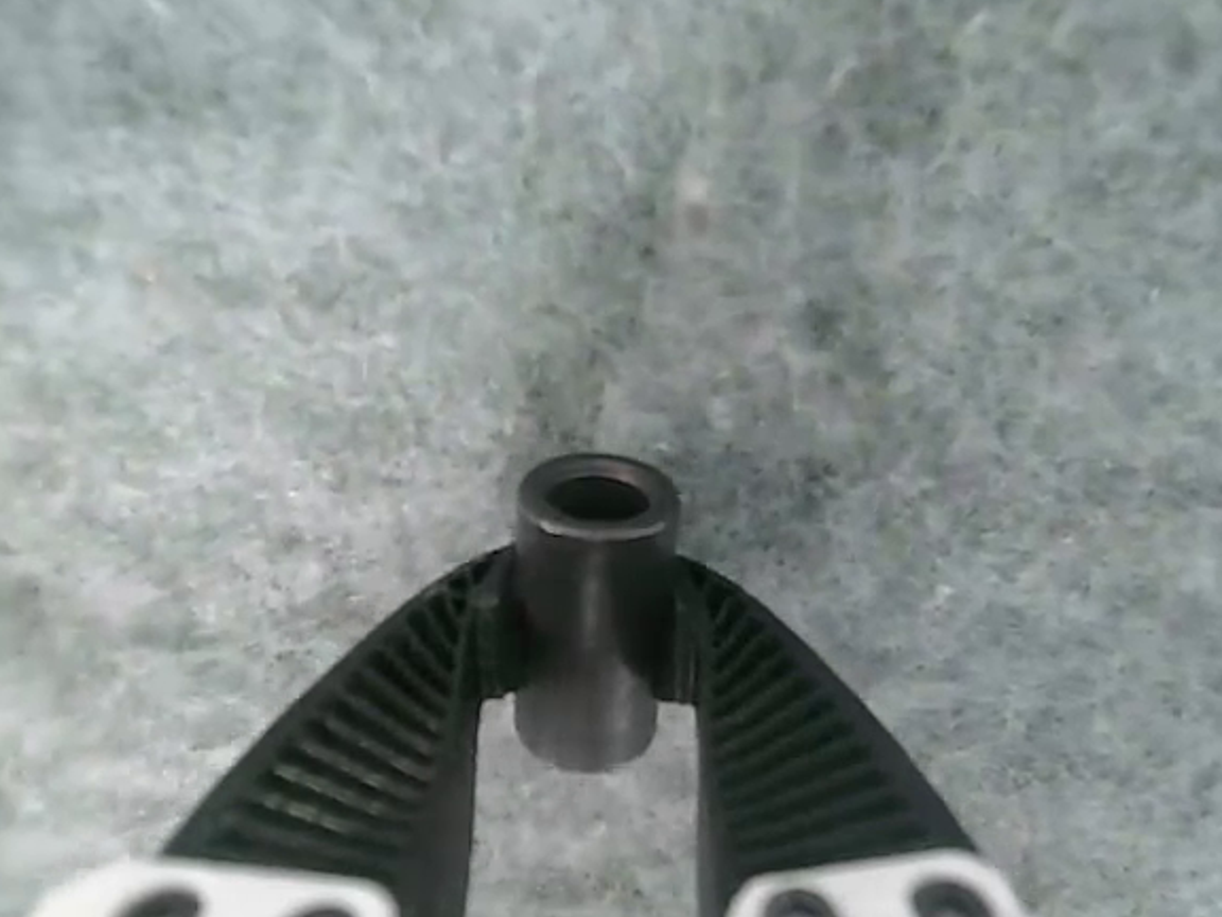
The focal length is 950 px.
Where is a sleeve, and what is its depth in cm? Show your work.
Location: (590, 629)
Edges: (586, 771), (593, 455)
Apparent size = sqrt((593 - 586)^2 + (771 - 455)^2) = 316 px
Real size ≈ 3.9 cm
Distance from the camera = focal length * real size / apparent size = 950 * 3.9 / 316 = 11.7 cm
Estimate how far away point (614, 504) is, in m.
0.120
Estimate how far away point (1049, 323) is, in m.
0.120
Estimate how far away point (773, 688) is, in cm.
10.1
